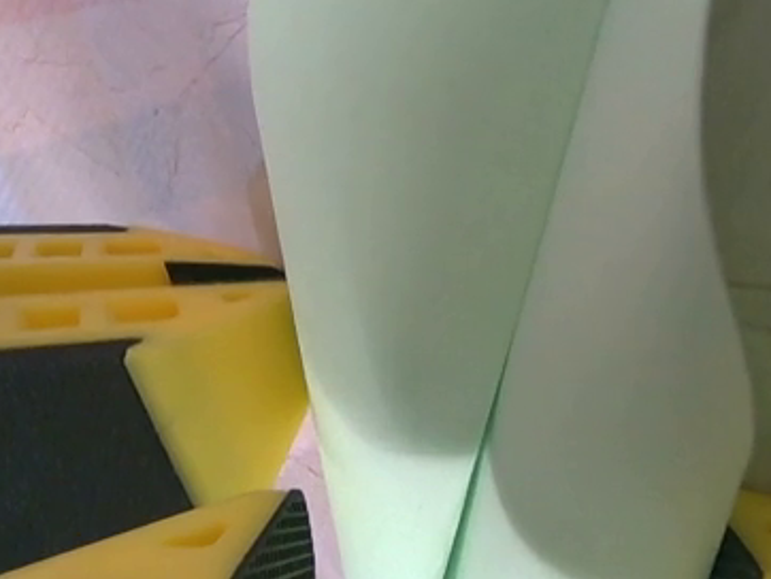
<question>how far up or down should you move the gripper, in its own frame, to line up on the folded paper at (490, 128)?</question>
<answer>up by 0.044 m</answer>
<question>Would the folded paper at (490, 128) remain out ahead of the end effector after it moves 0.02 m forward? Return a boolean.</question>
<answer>false</answer>
